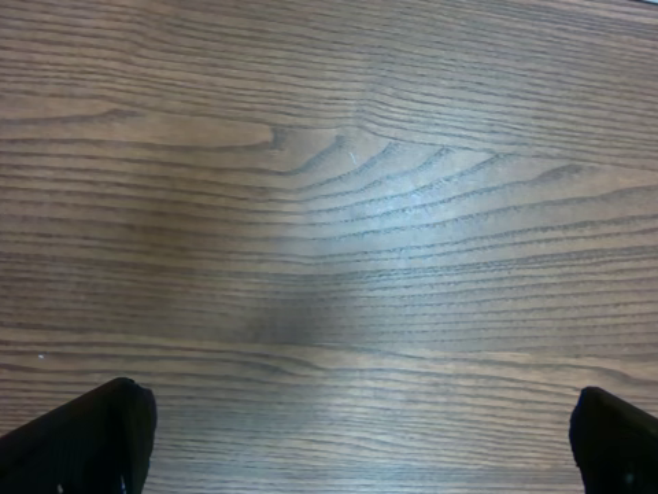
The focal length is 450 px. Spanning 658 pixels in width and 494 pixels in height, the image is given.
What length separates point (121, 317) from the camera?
253 mm

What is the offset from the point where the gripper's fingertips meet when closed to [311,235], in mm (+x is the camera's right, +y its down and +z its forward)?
(-15, -40, 161)

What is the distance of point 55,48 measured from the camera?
245 millimetres

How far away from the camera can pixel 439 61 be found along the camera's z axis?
25.6 centimetres

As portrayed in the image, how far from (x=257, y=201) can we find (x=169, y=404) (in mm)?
125

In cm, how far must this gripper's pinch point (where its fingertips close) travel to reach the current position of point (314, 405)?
17.6

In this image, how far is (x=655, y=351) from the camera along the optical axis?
0.892 feet

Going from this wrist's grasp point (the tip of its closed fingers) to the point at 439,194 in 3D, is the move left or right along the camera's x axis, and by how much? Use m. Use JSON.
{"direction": "right", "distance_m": 0.060}

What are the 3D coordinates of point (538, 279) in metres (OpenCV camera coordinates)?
(0.128, 0.020, 0.265)

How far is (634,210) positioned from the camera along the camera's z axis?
26.7 centimetres

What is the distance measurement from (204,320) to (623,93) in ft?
0.940

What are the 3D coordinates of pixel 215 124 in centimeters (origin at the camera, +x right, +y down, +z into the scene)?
(-6.2, -6.8, 25.1)

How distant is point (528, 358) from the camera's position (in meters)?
0.267

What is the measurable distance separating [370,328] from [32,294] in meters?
0.186

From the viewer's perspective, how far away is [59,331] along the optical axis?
0.824 feet

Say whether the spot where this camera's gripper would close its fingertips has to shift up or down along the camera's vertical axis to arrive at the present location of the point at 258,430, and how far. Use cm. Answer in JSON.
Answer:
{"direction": "down", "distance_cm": 7.2}

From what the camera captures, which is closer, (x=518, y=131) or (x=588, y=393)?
(x=588, y=393)

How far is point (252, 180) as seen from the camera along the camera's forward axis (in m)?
0.253

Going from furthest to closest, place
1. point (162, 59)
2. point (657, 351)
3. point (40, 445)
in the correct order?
point (657, 351), point (162, 59), point (40, 445)

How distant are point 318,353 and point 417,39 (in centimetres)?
19.1

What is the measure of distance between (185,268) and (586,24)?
27.9 centimetres

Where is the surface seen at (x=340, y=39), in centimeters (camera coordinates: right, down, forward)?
(0.7, -11.8, 25.3)

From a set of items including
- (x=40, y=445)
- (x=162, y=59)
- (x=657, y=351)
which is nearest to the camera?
(x=40, y=445)

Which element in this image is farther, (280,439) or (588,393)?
(280,439)

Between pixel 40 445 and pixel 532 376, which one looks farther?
pixel 532 376

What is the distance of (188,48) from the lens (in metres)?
0.248

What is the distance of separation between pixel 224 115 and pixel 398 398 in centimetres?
19.1
